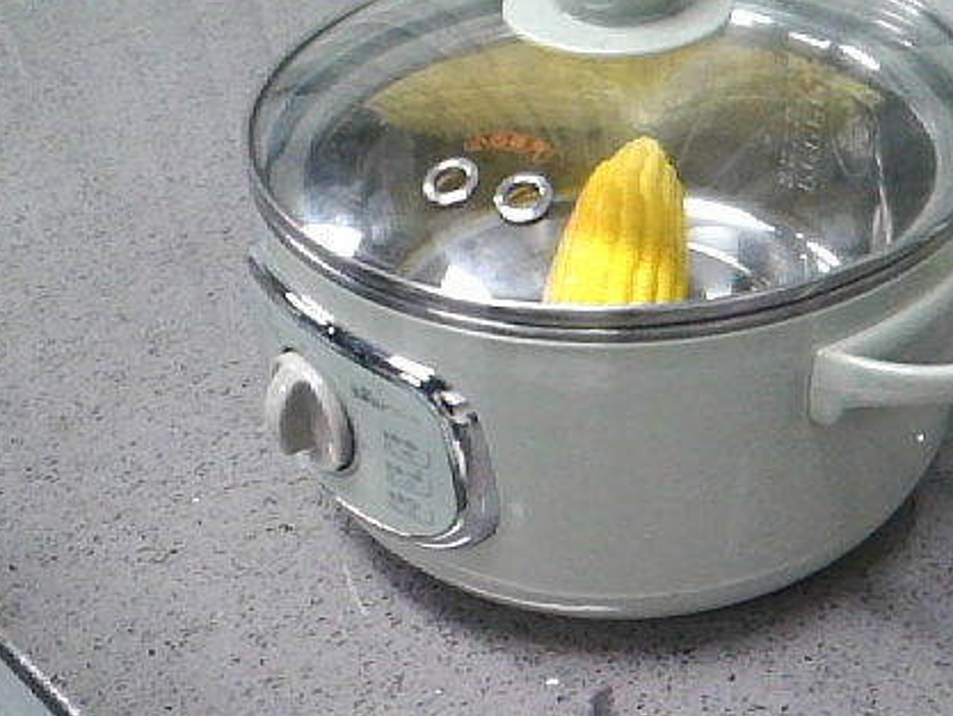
Carrying the pot near (686, 454) to the round knob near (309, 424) means a horizontal move to the left in the frame.
direction to move the round knob to reach the corn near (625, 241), left or right: right
Looking at the image, the pot near (686, 454) is positioned relative to the corn in this vertical direction: down.
